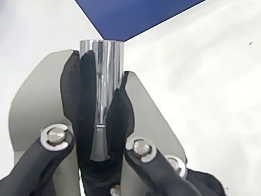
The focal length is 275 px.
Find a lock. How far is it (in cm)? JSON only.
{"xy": [105, 92], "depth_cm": 11.1}
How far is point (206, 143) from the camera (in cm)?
41.1
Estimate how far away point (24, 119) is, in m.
0.094
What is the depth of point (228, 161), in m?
0.375
